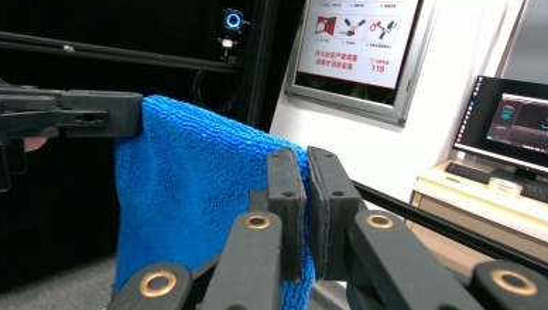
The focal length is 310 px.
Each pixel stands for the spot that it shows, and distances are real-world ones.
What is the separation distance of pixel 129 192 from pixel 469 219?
47.88 inches

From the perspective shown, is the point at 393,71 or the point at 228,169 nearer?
the point at 228,169

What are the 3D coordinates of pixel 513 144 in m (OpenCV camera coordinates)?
(1.028, -0.046, 1.315)

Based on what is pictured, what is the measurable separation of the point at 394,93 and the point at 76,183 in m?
1.285

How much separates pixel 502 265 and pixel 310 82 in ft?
4.875

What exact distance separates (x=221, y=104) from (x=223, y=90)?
0.221ft

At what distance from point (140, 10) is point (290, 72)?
0.749m

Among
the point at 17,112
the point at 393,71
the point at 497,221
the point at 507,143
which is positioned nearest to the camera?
the point at 17,112

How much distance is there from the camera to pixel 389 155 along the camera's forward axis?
1.271 metres

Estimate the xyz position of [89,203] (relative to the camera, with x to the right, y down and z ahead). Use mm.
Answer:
(-744, 197, 1223)

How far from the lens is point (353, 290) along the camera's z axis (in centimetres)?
7.3

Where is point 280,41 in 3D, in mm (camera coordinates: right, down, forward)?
(28, -502, 1349)

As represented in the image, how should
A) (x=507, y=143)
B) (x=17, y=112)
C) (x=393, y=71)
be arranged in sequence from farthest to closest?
(x=507, y=143), (x=393, y=71), (x=17, y=112)

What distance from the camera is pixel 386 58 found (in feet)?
4.033

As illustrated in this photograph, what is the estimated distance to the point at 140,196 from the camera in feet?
0.666

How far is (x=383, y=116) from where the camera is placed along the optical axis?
125.7 centimetres

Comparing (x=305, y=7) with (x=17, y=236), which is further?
(x=305, y=7)

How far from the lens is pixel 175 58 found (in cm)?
112.5

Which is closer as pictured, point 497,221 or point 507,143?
point 497,221

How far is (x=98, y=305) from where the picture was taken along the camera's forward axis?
1251mm

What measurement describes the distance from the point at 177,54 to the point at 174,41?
50 mm

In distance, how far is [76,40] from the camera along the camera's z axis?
95.3 cm

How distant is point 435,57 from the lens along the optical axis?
1134 mm
